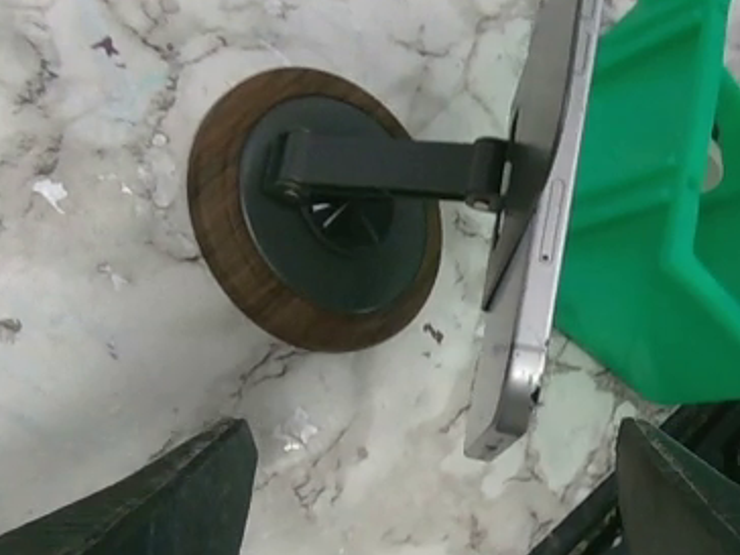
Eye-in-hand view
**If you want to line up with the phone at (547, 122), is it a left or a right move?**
Right

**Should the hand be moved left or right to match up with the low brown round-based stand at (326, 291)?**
Left

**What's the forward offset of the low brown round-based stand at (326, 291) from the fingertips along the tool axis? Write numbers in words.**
Nine centimetres

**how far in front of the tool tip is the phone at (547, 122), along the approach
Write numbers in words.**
Six centimetres

